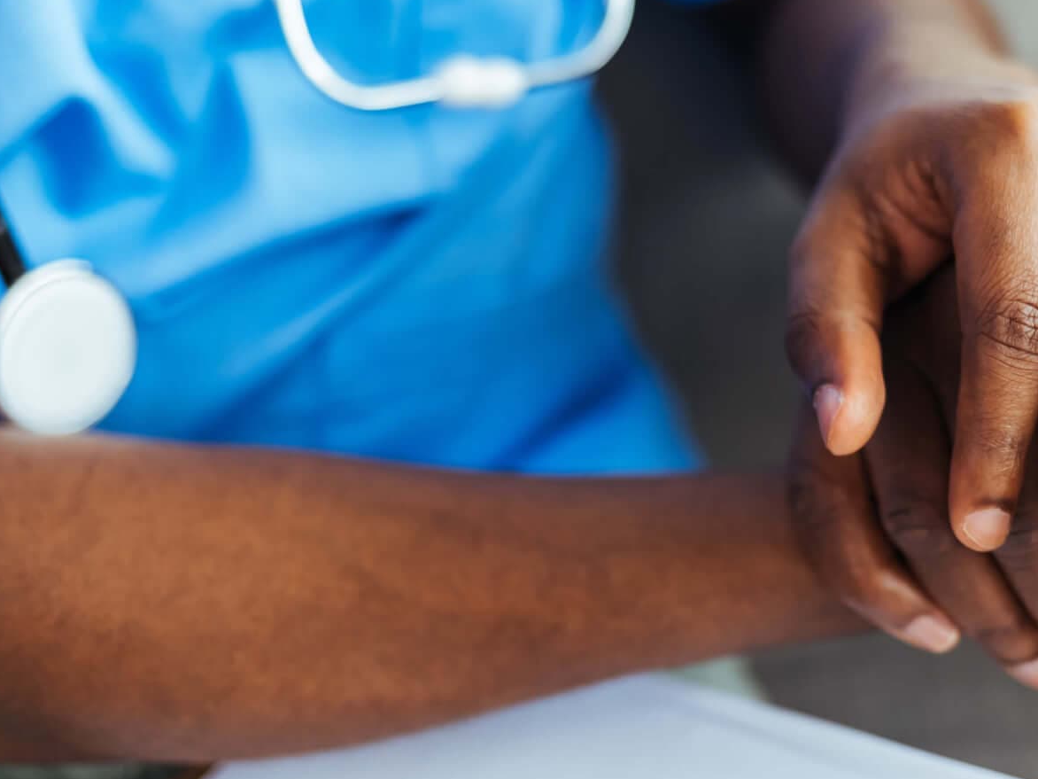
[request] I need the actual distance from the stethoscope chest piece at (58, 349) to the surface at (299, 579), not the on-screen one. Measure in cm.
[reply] Somewhere around 9.1 centimetres.
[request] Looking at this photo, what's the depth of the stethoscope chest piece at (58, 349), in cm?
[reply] It's about 41.4 centimetres away.
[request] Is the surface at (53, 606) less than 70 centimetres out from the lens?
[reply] Yep.
